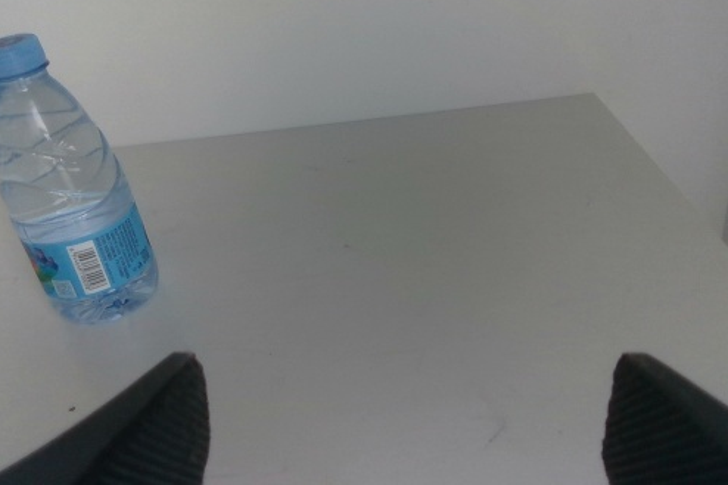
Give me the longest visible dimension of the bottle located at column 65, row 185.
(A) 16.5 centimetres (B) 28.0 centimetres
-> (A) 16.5 centimetres
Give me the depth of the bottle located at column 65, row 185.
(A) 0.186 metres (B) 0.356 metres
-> (B) 0.356 metres
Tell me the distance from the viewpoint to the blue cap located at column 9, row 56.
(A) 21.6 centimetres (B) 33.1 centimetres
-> (B) 33.1 centimetres
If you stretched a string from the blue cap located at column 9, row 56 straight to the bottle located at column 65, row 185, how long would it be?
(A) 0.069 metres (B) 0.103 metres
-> (A) 0.069 metres
